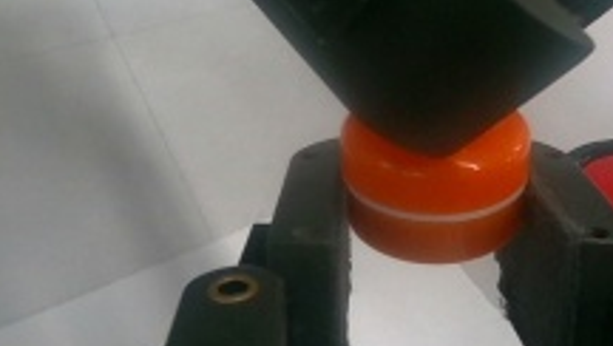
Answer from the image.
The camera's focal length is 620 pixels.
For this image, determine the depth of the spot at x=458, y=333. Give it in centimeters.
Roughly 16 centimeters.
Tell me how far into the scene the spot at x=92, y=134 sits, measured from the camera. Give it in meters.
Roughly 0.21 meters.
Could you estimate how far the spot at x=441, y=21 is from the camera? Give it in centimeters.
Roughly 9 centimeters.
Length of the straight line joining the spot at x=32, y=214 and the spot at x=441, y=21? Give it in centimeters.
Roughly 14 centimeters.
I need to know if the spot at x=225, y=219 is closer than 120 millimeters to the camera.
No.
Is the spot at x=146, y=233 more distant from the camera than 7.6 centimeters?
Yes.
